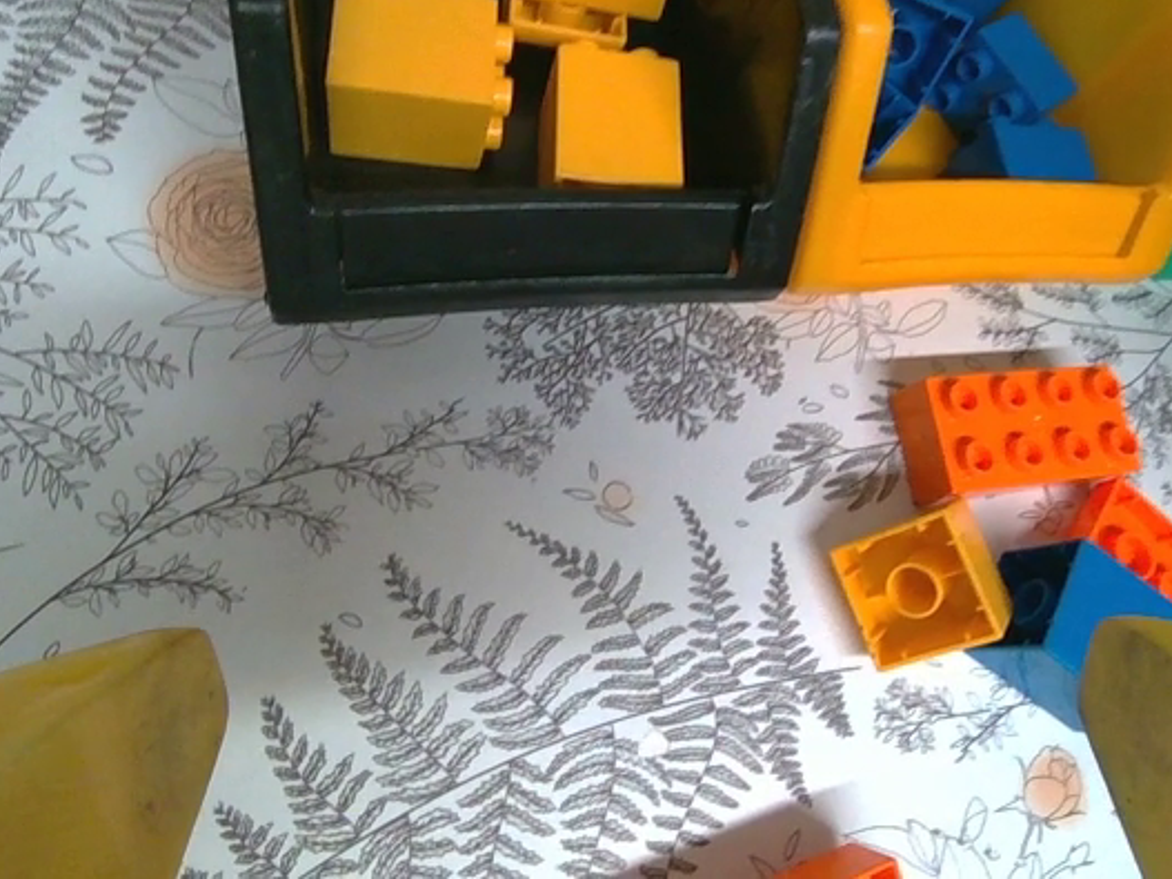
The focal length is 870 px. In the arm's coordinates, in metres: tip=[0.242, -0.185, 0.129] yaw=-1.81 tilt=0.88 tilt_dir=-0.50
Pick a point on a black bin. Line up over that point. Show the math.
Black bin: pixel (517, 245)
Going straight down, the gripper lands at: (499, 681)
Offset right in the image ≈ -0.006 m (measured in the arm's xy plane; from this camera angle, the point appears right of the landing spot)
Offset up in the image ≈ 0.088 m
Image right, in the arm's axes = (cos(yaw), sin(yaw)) = (cos(-1.81), sin(-1.81)) = (-0.237, -0.972)
Image up, in the arm's axes = (-sin(yaw), cos(yaw)) = (0.972, -0.237)
Move = offset right × image right + offset up × image up = -0.006 × (-0.237, -0.972) + 0.088 × (0.972, -0.237) = (0.087, -0.015) m
Target = tip + move = (0.242, -0.185) + (0.087, -0.015) = (0.329, -0.200) m
Length of the move = √(0.087² + (-0.015)²) = 0.088 m
Already lined up (within 0.02 m)? 0.088 ≥ 0.02, so no
